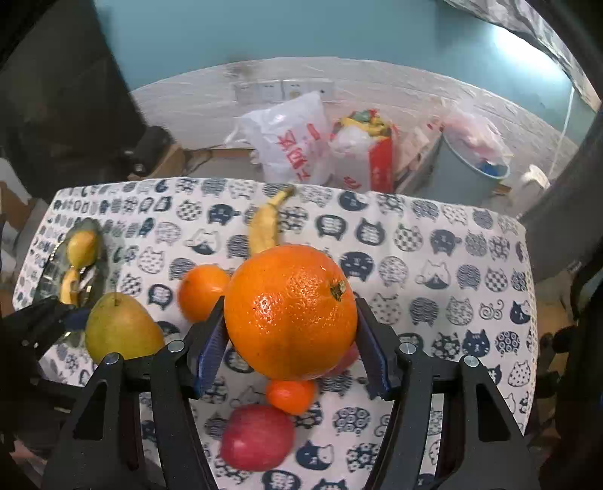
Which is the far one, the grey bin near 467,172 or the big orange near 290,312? Out of the grey bin near 467,172 and the big orange near 290,312, the one further from the camera is the grey bin.
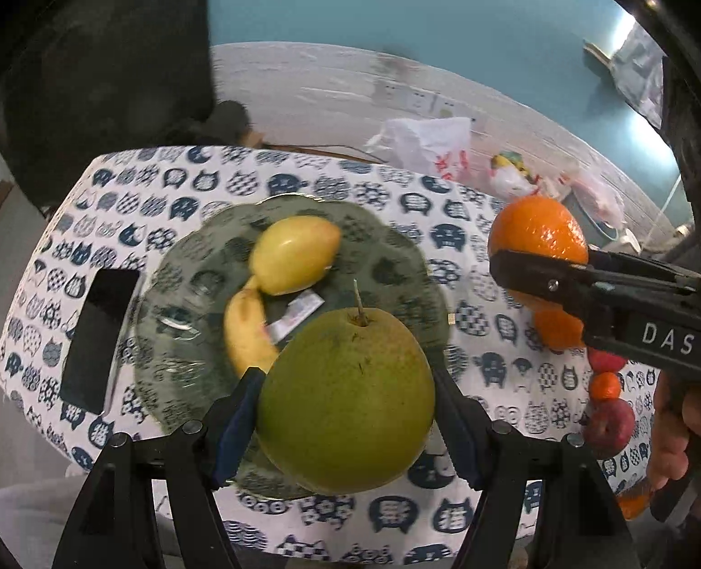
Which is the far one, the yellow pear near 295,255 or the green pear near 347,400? Out of the yellow pear near 295,255 and the green pear near 347,400, the one further from the camera is the yellow pear.
